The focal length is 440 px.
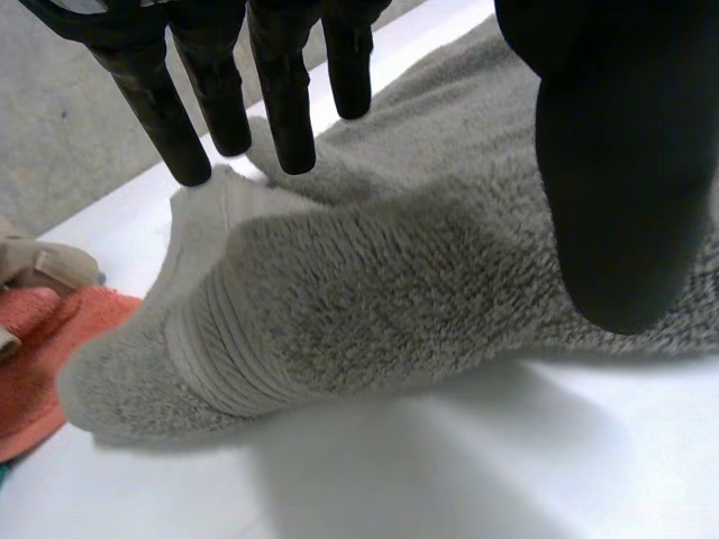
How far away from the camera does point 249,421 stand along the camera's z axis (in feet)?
0.547

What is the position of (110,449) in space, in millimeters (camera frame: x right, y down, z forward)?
(-109, 77, 192)

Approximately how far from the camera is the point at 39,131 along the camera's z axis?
49.5cm

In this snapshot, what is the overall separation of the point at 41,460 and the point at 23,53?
453mm

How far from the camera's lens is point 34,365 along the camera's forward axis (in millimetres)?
254

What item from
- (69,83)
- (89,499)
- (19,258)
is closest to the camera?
(89,499)

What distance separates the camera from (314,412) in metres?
0.160

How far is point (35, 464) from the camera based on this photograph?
20.1 cm

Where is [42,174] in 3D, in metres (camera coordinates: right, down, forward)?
(-0.375, -0.116, 0.515)

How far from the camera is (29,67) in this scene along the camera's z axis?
0.463 meters

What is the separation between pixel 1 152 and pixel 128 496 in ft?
1.620

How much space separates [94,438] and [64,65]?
45.3cm

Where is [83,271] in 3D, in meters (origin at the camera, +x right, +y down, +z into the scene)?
(-0.190, -0.001, 0.301)

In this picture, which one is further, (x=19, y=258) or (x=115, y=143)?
(x=115, y=143)

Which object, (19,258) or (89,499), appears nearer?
(89,499)

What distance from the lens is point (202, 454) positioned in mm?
167

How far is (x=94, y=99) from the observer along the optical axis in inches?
19.72

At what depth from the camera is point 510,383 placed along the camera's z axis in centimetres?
13.9

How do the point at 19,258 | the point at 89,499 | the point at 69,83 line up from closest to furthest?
1. the point at 89,499
2. the point at 19,258
3. the point at 69,83

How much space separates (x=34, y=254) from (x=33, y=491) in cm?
14.0

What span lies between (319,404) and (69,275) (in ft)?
0.719

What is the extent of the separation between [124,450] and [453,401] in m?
0.144

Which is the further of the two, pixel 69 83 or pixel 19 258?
pixel 69 83
